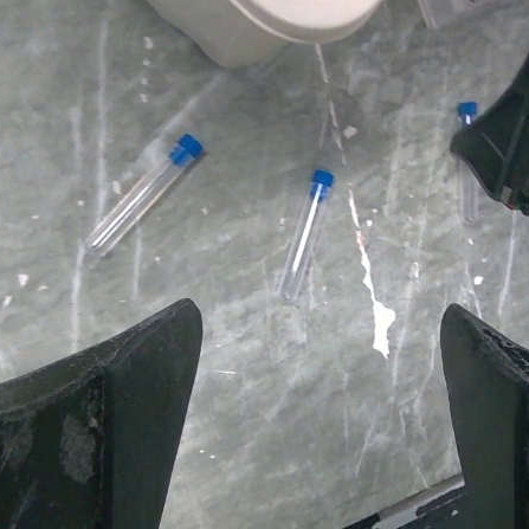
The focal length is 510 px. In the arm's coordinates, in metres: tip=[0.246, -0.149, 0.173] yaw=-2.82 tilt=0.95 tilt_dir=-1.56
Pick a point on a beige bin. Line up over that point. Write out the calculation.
Beige bin: pixel (249, 7)
Going straight down, the gripper lands at: (221, 276)
Error right in the picture ≈ -0.017 m (as if seen from straight overhead; perspective puts the point's pixel right of the landing spot)
Error up in the picture ≈ 0.095 m
Picture right, in the arm's axes = (cos(yaw), sin(yaw)) = (cos(-2.82), sin(-2.82)) = (-0.949, -0.316)
Picture up, in the arm's axes = (-sin(yaw), cos(yaw)) = (0.316, -0.949)
Move = error right · picture right + error up · picture up = -0.017 · (-0.949, -0.316) + 0.095 · (0.316, -0.949) = (0.046, -0.085) m
New position = tip + move = (0.246, -0.149) + (0.046, -0.085) = (0.292, -0.234) m
Length of the move = √(0.046² + (-0.085)²) = 0.097 m
Lined up before the move (within 0.02 m)? 0.097 ≥ 0.02, so no
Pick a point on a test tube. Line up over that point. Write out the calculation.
Test tube: pixel (162, 176)
Going straight down, the gripper lands at: (221, 276)
Error right in the picture ≈ -0.034 m
Error up in the picture ≈ 0.057 m
Picture right, in the arm's axes = (cos(yaw), sin(yaw)) = (cos(-2.82), sin(-2.82)) = (-0.949, -0.316)
Picture up, in the arm's axes = (-sin(yaw), cos(yaw)) = (0.316, -0.949)
Move = error right · picture right + error up · picture up = -0.034 · (-0.949, -0.316) + 0.057 · (0.316, -0.949) = (0.050, -0.043) m
New position = tip + move = (0.246, -0.149) + (0.050, -0.043) = (0.296, -0.192) m
Length of the move = √(0.050² + (-0.043)²) = 0.066 m
Lined up before the move (within 0.02 m)? 0.066 ≥ 0.02, so no
